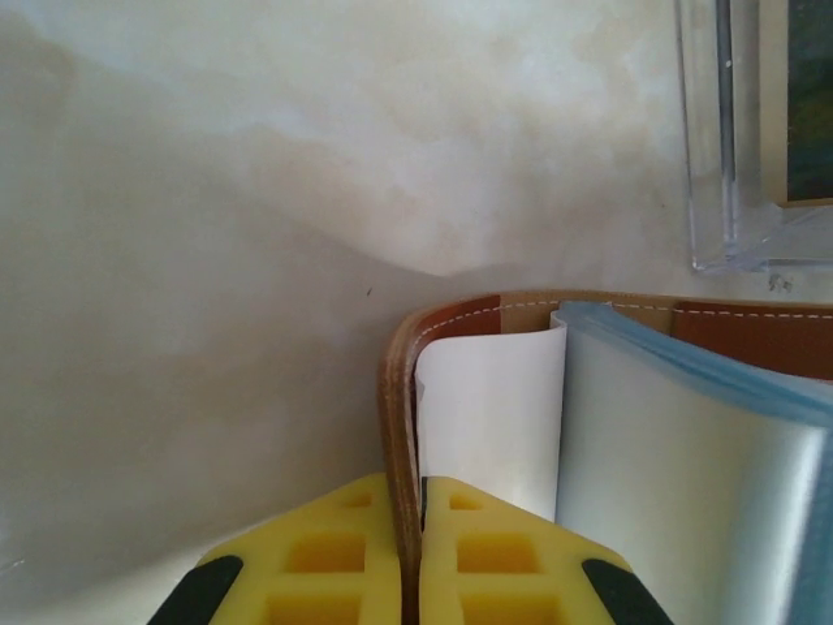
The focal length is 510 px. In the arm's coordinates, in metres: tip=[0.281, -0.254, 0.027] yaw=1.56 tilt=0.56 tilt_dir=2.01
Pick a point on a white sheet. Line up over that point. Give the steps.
White sheet: at (495, 417)
Going straight down, the gripper lands at: (377, 468)
Gap right in the image ≈ 0.025 m
Gap up in the image ≈ 0.009 m
Image right, in the arm's axes = (cos(yaw), sin(yaw)) = (cos(1.56), sin(1.56)) = (0.011, 1.000)
Image up, in the arm's axes = (-sin(yaw), cos(yaw)) = (-1.000, 0.011)
Move = gap right · image right + gap up · image up = 0.025 · (0.011, 1.000) + 0.009 · (-1.000, 0.011) = (-0.009, 0.025) m
Goal = tip + move = (0.281, -0.254) + (-0.009, 0.025) = (0.272, -0.229) m
Length of the move = √((-0.009)² + 0.025²) = 0.027 m
Lined up before moving (within 0.02 m)? 0.027 ≥ 0.02, so no
